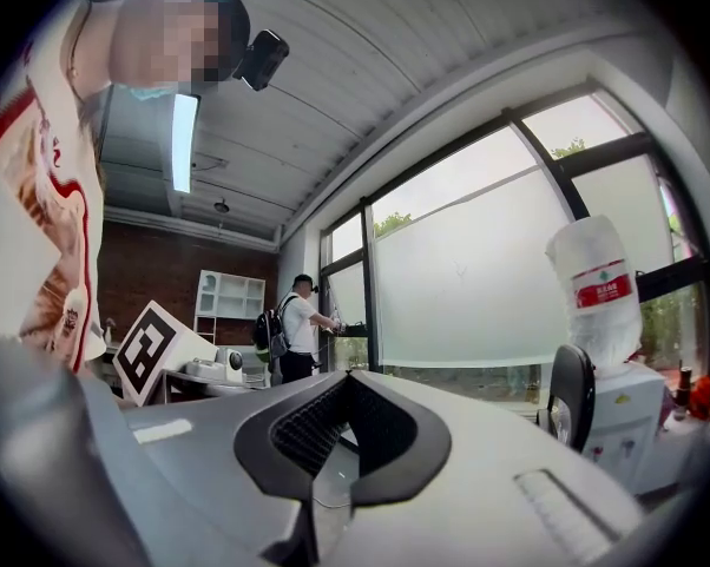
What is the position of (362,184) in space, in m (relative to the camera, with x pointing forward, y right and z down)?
(1.743, 0.081, -1.045)

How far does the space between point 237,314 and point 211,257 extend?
0.96 meters

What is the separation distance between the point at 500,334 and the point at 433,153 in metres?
1.56

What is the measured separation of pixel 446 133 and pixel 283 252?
108.61 inches

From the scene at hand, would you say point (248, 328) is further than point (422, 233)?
Yes

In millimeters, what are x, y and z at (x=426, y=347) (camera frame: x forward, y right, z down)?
(1273, 548, 488)

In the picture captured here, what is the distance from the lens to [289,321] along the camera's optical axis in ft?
4.71

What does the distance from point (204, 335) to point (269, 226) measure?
78.76 inches

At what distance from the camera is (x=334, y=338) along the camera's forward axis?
2.25 metres

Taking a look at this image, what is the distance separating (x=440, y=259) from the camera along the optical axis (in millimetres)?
1278

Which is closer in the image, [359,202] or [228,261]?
[359,202]

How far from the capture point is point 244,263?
2.60 m

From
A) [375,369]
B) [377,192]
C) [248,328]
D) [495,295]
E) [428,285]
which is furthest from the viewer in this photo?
[248,328]

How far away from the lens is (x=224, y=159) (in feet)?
4.80

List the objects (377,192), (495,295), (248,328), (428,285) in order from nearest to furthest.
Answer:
(495,295), (428,285), (377,192), (248,328)

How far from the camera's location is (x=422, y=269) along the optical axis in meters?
1.39

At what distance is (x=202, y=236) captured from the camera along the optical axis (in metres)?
2.17

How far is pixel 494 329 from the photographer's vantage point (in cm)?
93.2

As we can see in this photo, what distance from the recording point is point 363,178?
1.66m

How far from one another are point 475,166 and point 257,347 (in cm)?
224.8

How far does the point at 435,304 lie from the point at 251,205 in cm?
267.1

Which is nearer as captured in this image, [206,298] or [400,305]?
[400,305]

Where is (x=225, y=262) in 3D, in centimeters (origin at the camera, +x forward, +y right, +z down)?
(240.2, -199.6, -33.3)
